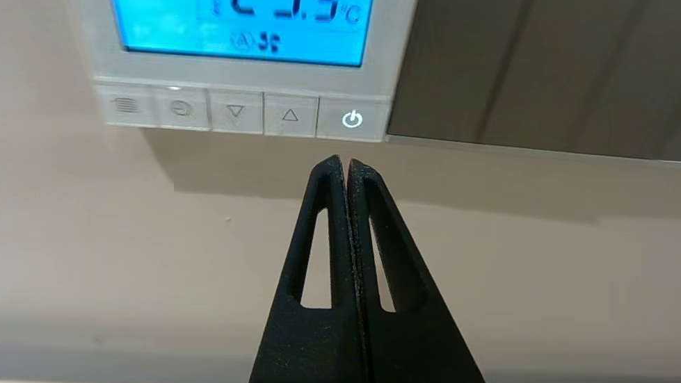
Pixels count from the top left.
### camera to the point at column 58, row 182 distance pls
That's 16.8 centimetres.

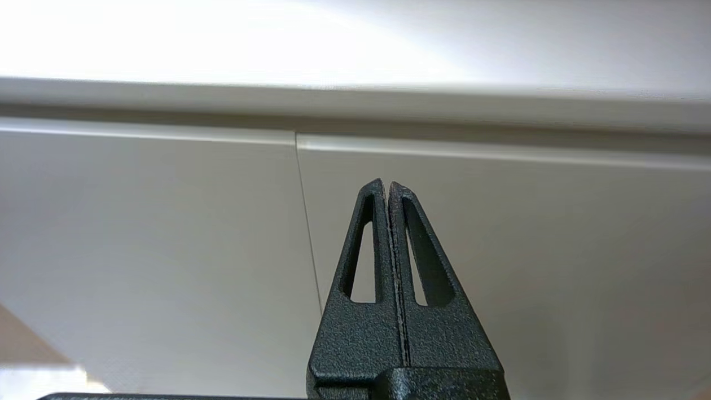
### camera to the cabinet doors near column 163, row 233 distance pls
That's 39.9 centimetres.

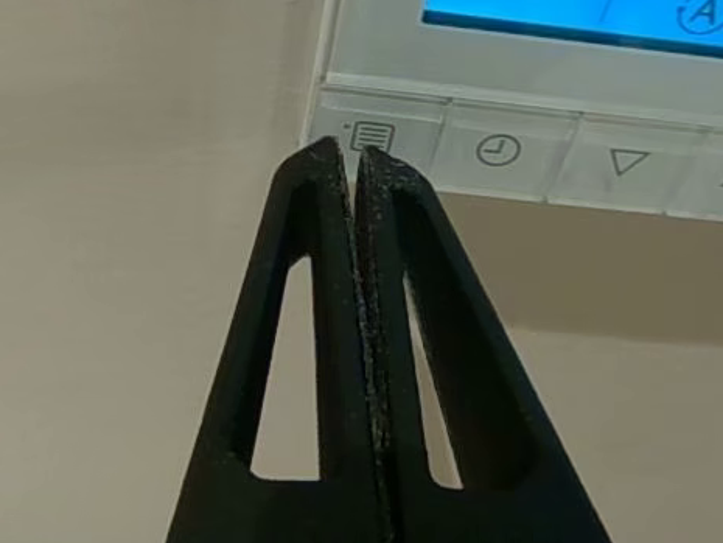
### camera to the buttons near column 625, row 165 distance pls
That's 12.8 centimetres.

